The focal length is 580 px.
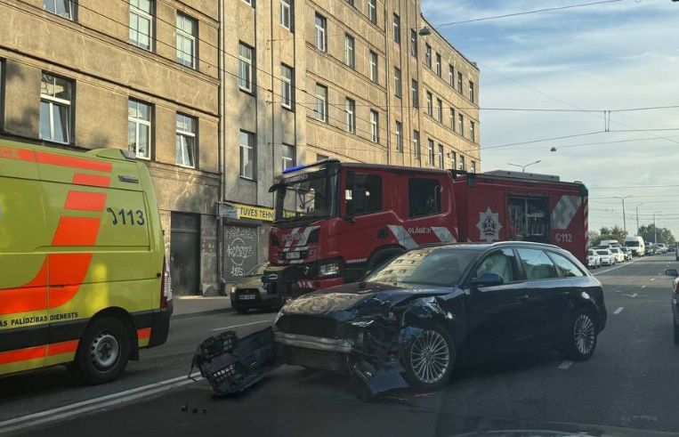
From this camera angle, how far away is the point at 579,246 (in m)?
14.4

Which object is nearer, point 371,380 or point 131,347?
point 371,380

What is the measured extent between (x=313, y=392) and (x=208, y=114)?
16.9 m

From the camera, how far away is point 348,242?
410 inches

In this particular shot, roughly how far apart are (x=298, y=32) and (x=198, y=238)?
36.5 ft

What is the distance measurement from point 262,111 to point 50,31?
9.52 meters

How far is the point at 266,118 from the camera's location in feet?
79.4

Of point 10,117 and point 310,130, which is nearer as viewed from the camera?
point 10,117

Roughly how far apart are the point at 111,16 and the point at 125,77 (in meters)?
1.82

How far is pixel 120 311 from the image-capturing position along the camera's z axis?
22.4ft

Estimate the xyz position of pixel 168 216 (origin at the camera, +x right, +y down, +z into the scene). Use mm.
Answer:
(-5613, -58, 19203)

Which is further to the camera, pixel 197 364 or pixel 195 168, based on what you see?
pixel 195 168

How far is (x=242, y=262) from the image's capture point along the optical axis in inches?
886

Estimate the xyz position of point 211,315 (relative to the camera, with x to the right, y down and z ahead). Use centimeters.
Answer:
(-340, 257, 1552)

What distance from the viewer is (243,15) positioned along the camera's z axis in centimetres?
2316

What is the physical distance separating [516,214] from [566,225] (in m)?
1.82

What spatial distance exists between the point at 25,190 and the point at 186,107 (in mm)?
14853

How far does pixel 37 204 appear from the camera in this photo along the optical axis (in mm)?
6020

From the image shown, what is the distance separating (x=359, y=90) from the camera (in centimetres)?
3166

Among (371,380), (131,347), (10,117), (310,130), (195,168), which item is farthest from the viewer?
(310,130)

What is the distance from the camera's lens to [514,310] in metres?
6.81

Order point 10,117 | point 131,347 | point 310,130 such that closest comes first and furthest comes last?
point 131,347 → point 10,117 → point 310,130

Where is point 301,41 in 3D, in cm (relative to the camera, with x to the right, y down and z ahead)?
(-173, -801, 2644)
